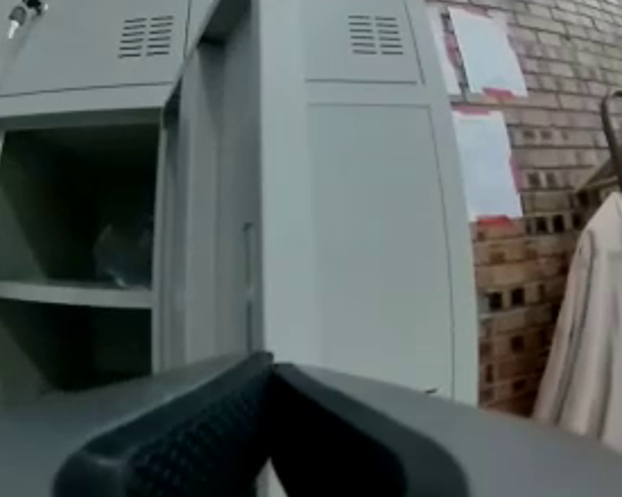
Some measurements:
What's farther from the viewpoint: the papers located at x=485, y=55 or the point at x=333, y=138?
the papers located at x=485, y=55
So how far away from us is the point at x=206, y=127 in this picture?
211 mm
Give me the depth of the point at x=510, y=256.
834 mm
